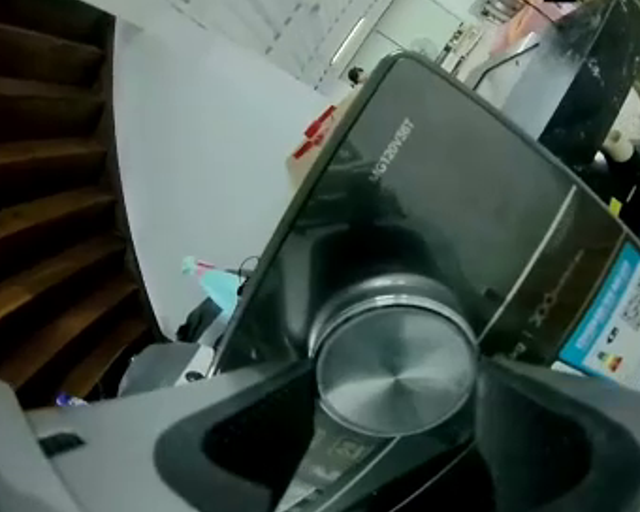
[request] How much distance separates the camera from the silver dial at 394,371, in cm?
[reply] 9.6 centimeters.
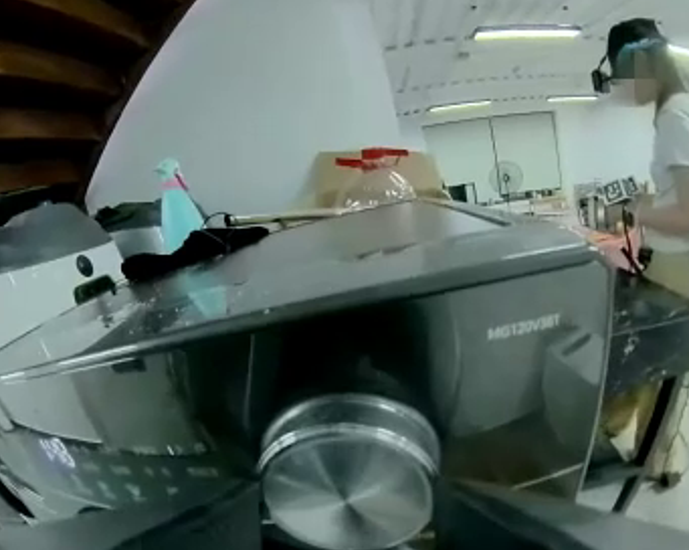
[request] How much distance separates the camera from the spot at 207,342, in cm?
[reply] 9.5 centimeters.
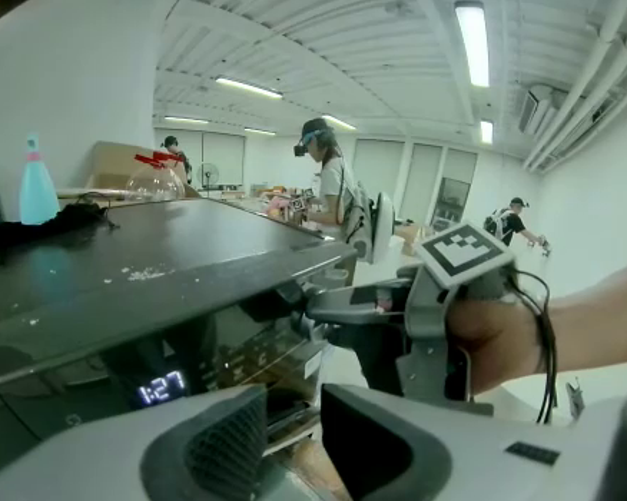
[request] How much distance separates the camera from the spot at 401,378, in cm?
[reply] 13.6 centimeters.
